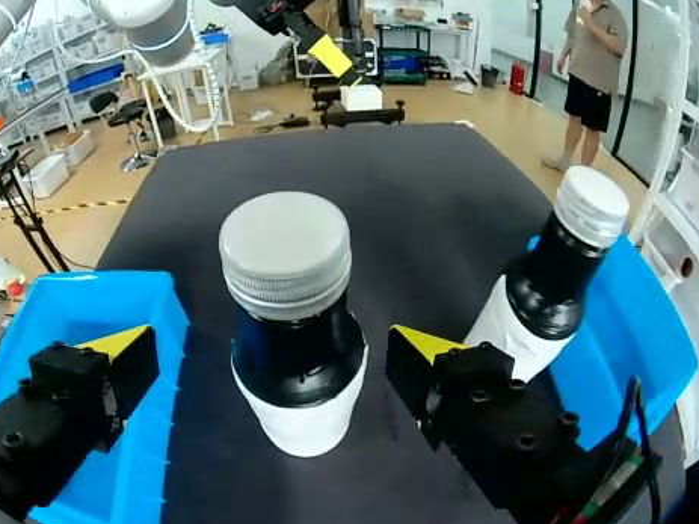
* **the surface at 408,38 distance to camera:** 3.336 m.
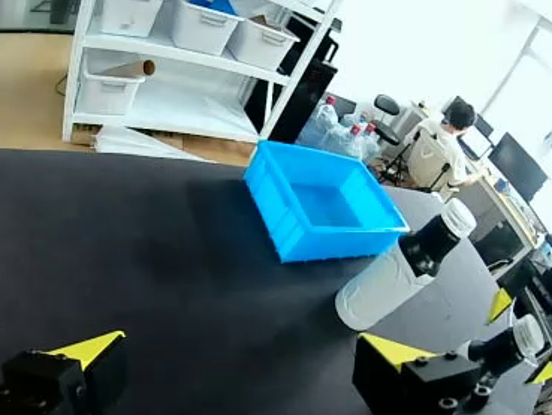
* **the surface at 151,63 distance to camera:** 1.257 m.
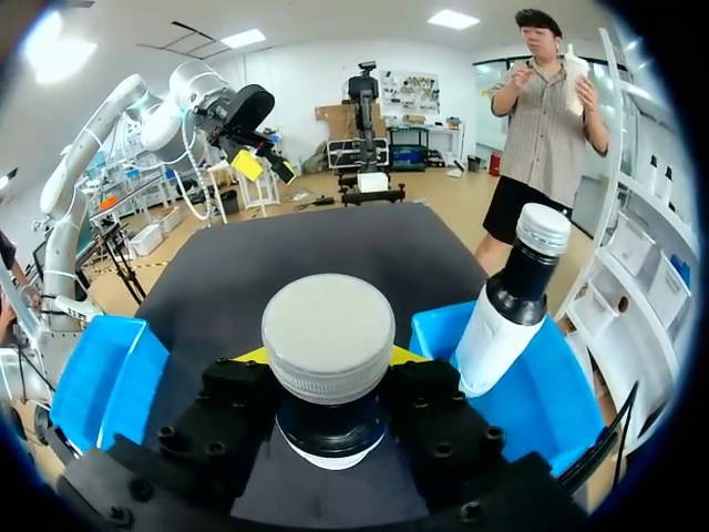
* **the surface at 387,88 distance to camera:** 3.299 m.
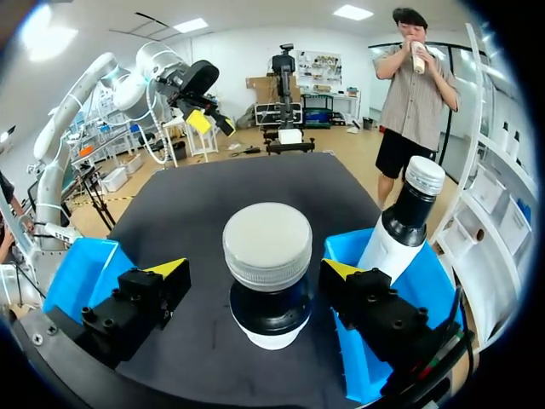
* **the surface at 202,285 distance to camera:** 0.254 m.
